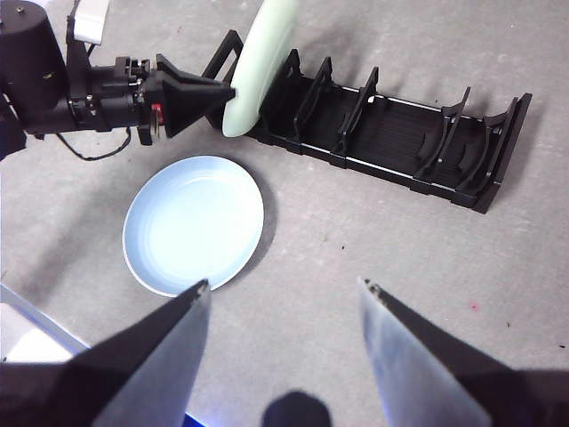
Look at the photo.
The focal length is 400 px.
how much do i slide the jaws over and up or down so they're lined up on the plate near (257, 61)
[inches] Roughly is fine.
Left by 1 in / up by 3 in.
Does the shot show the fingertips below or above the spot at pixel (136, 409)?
Above.
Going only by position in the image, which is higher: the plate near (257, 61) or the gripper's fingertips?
The plate near (257, 61).
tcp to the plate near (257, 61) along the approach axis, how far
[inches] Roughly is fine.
13 in.
